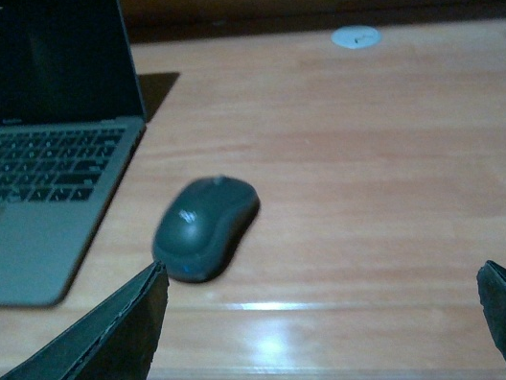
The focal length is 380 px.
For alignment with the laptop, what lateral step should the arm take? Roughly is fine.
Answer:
24 cm left
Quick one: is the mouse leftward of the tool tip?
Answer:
yes
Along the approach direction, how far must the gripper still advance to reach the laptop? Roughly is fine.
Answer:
23 cm
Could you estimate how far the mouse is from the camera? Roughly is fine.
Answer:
26 cm
